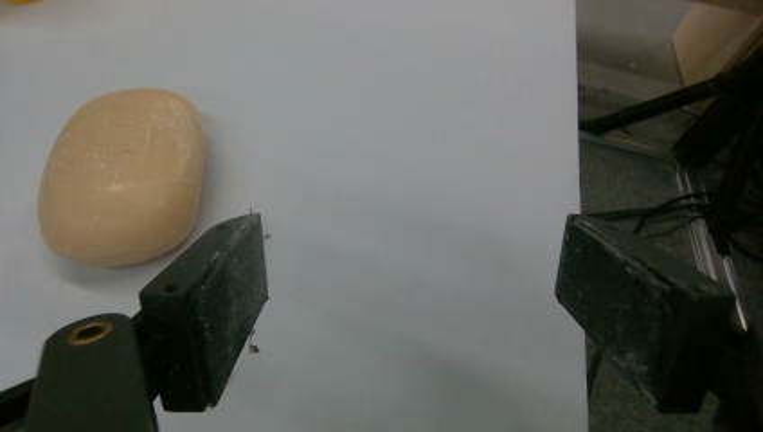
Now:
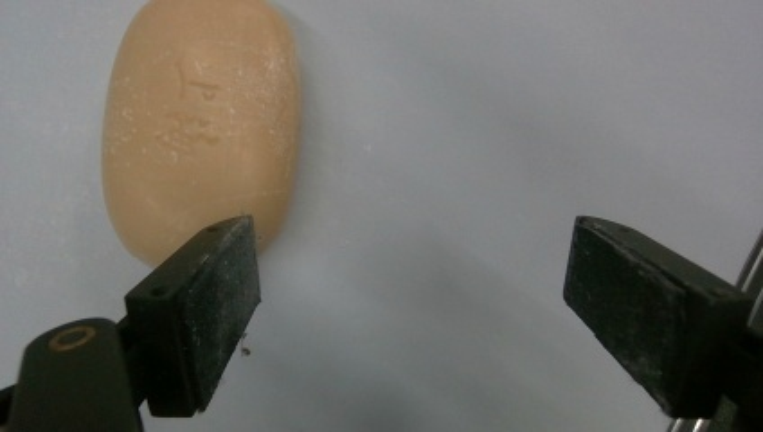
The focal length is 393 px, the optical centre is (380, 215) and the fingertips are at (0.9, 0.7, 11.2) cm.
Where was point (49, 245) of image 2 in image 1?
out of view
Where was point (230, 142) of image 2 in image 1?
[147, 151]
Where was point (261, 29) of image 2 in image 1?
[171, 98]
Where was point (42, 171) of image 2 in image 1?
out of view
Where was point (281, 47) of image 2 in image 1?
[185, 106]
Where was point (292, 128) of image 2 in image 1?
[197, 147]
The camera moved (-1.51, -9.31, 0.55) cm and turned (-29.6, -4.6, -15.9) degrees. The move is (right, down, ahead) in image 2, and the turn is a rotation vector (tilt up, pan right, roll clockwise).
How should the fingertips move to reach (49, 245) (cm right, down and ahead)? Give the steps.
In image 1: out of view, so can't triangulate
Estimated depth ~ 12.8 cm
Right of the camera = (x - centre x) * depth / focal length = (49 - 380) * 12.8 / 393 = -10.8 cm
Down from the camera = (y - centre y) * depth / focal length = (245 - 215) * 12.8 / 393 = 1.0 cm
From the fingertips = (right, down, depth) - fingertips = (-10.8, 1.0, 12.8) - (0.9, 0.7, 11.2) = (-11.7, 0.3, 1.6) cm
Between the fingers? no
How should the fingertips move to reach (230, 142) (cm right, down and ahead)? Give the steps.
In image 1: (147, 151)
Lens distortion: small
With the camera's turn undone = (147, 151) rotated by (29.6, 4.6, 15.9) degrees = (189, -173)
Parallax in y = -173 - 142 = -315 px
Pixels from centre = -173 - 215 = -388 px
Depth = (focal length * move down - pixels from centre * move ahead) / parallax = (393 * (-9.31) - (-388) * 0.55) / (-315) = (-3658.83 - (-213.4)) / (-315) = -3445.43 / (-315) = 10.9 cm
Right of the camera = (x - centre x) * depth / focal length = (230 - 380) * 10.9 / 393 = -4.2 cm
Down from the camera = (y - centre y) * depth / focal length = (142 - 215) * 10.9 / 393 = -2.0 cm
From the fingertips = (right, down, depth) - fingertips = (-4.2, -2.0, 10.9) - (0.9, 0.7, 11.2) = (-5.1, -2.7, -0.3) cm
Between the fingers? no
